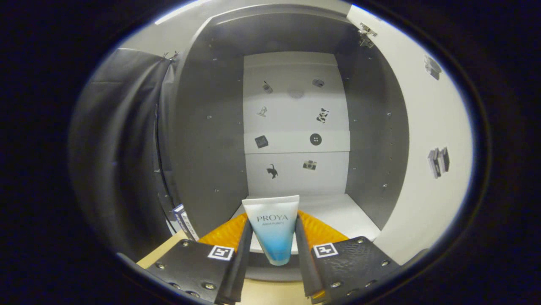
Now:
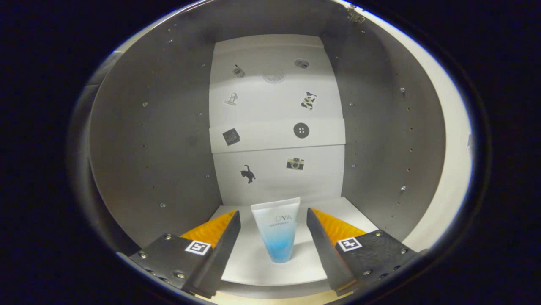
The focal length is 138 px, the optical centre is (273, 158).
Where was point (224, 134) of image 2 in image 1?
[255, 139]
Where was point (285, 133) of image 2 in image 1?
[303, 141]
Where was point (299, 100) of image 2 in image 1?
[315, 115]
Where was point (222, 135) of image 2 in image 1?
[254, 140]
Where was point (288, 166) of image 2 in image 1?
[304, 166]
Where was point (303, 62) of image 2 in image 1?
[319, 82]
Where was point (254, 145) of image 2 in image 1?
[279, 149]
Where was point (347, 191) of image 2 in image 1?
[349, 188]
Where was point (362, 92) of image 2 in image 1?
[364, 112]
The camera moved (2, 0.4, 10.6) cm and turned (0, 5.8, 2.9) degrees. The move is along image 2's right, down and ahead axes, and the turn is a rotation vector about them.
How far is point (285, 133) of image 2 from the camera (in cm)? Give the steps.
Match in image 1: (303, 141)
Lens distortion: small
With the camera's turn undone = (303, 141) rotated by (0, -5.8, -2.9) degrees = (288, 140)
Shift in y = 140 - 133 = 7 px, too small to triangulate
Estimated depth: about 33.8 cm
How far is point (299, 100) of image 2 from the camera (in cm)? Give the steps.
Match in image 1: (315, 115)
Lens distortion: too large to triangulate
Estimated depth: about 32.5 cm
